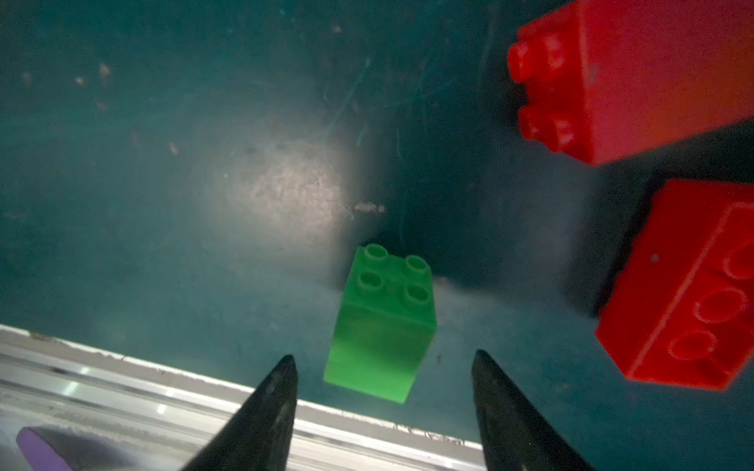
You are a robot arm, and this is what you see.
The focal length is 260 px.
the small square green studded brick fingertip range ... 0.8 inches
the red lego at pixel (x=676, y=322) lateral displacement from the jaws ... Right 3.8 inches
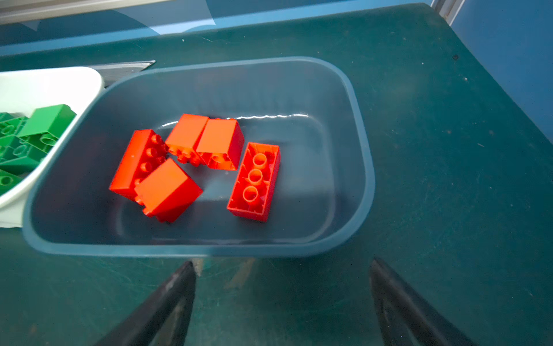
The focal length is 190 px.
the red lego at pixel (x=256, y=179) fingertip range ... 3.7 inches
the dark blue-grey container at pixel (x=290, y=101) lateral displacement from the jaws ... Right 0.7 inches
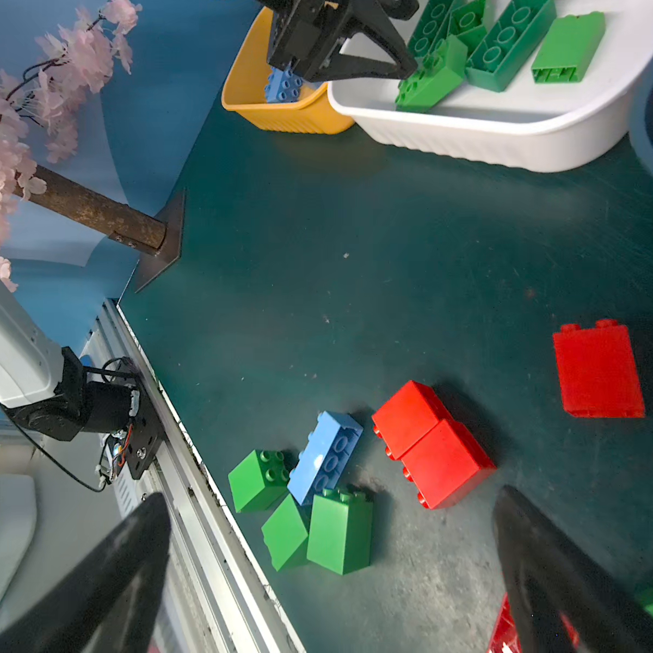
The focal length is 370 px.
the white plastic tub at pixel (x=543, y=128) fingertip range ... 8.4 inches
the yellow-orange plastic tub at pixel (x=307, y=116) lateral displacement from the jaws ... Left 0.5 inches
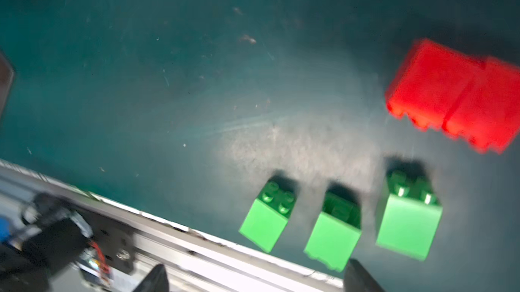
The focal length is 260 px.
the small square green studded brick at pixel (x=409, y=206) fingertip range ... 5.1 inches
